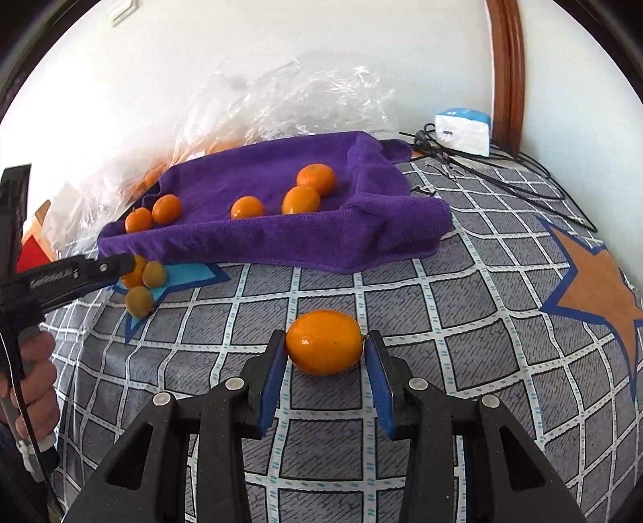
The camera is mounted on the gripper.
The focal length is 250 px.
**Suppose I rotate this shot 90° counterclockwise to make it portrait. Will the orange at (322, 340) sit higher or lower in the frame than the blue star at (184, 276)?**
higher

**In a left-to-right mirrored copy of this picture, which half holds the blue star at (184, 276): left or right?**
right

